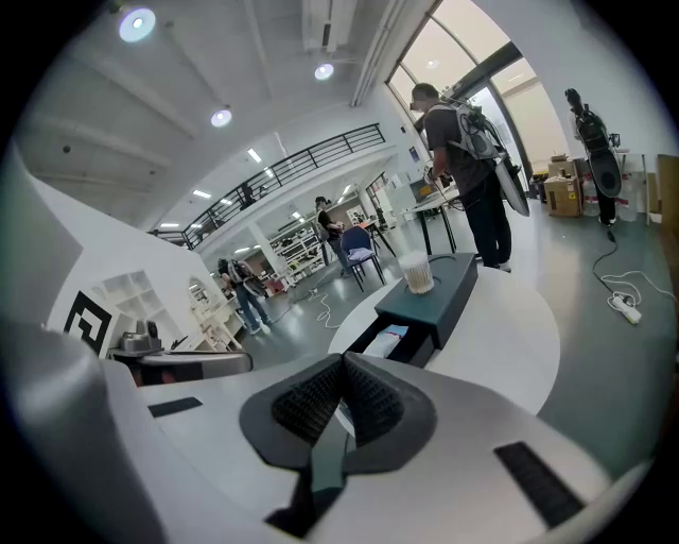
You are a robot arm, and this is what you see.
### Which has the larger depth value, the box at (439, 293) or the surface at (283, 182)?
In this photo, of the box at (439, 293) and the surface at (283, 182), the more distant one is the surface at (283, 182).

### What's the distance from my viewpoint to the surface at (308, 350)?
The distance between the lens and the surface at (308, 350) is 5.7 feet.

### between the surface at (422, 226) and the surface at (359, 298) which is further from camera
When the surface at (422, 226) and the surface at (359, 298) are compared by camera distance, the farther is the surface at (359, 298).

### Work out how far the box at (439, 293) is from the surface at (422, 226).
The distance of the box at (439, 293) from the surface at (422, 226) is about 5.5 feet.

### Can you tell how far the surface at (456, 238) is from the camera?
Judging by eye, the surface at (456, 238) is 7.3 feet from the camera.

